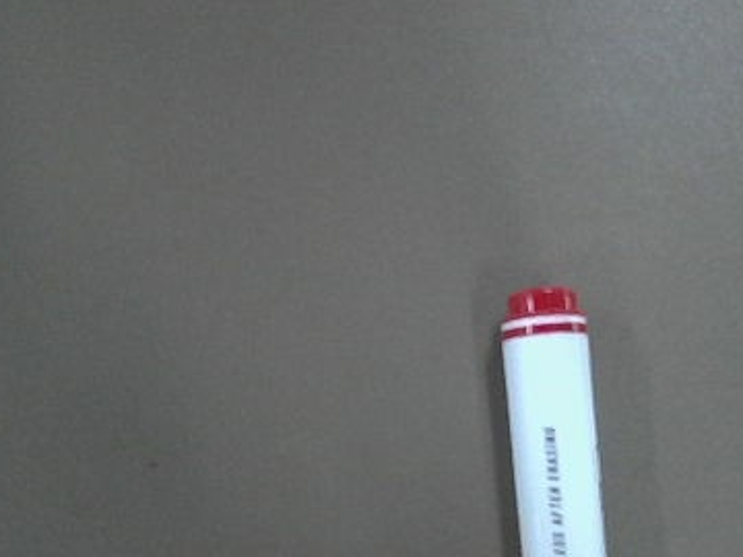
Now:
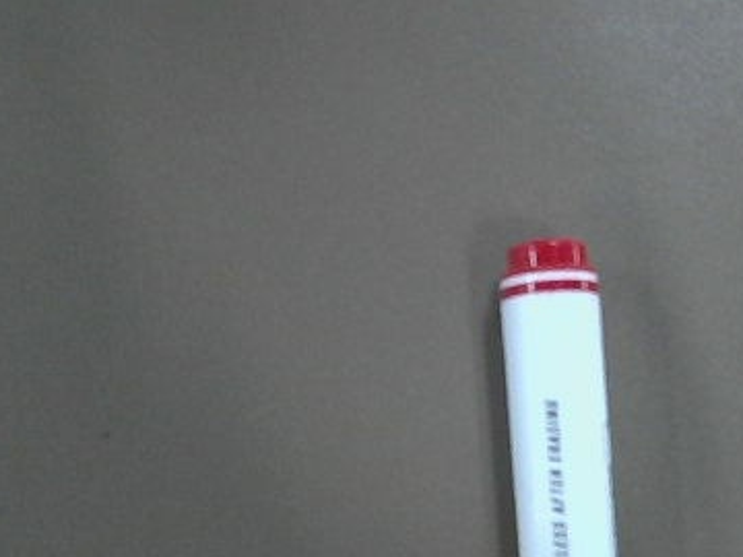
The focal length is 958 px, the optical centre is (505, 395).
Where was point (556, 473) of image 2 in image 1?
[554, 490]
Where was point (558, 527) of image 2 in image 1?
[557, 536]
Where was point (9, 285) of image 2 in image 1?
[62, 331]
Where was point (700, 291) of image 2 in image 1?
[674, 328]
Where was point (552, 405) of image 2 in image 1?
[549, 432]
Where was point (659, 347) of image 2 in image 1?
[639, 377]
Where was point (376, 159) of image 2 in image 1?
[389, 216]
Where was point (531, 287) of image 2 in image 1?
[529, 330]
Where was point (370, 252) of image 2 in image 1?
[385, 298]
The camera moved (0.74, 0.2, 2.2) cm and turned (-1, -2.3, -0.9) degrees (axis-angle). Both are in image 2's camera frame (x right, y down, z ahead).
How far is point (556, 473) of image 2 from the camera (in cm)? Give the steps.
In image 1: (554, 490)
Lens distortion: small
Corrected for the turn = (554, 490) rotated by (1, 2.3, 0.9) degrees = (591, 474)
Shift in x = 591 - 556 = 35 px
Pixels from centre = 591 - 505 = 86 px
Depth = (focal length * move right - pixels from centre * move ahead) / shift = (958 * 0.74 - 86 * 2.2) / 35 = (708.92 - 189.2) / 35 = 519.72 / 35 = 14.8 cm
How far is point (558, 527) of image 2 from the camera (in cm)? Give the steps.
In image 1: (557, 536)
Lens distortion: small
Corrected for the turn = (557, 536) rotated by (1, 2.3, 0.9) degrees = (593, 520)
Shift in x = 593 - 558 = 35 px
Pixels from centre = 593 - 505 = 88 px
Depth = (focal length * move right - pixels from centre * move ahead) / shift = (958 * 0.74 - 88 * 2.2) / 35 = (708.92 - 193.6) / 35 = 515.32 / 35 = 14.7 cm
